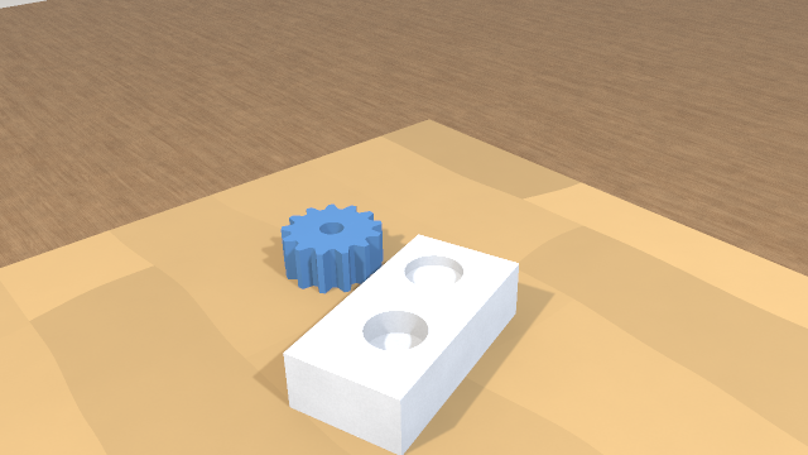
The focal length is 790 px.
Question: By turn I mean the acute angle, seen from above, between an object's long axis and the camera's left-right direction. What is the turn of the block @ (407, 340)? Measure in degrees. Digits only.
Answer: 59

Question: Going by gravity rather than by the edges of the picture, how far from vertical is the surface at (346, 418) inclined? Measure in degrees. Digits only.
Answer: 0

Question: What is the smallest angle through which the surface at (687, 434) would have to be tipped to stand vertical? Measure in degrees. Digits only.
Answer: 90

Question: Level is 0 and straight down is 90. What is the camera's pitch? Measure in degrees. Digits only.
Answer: 30

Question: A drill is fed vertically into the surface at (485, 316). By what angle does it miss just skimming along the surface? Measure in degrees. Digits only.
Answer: 0

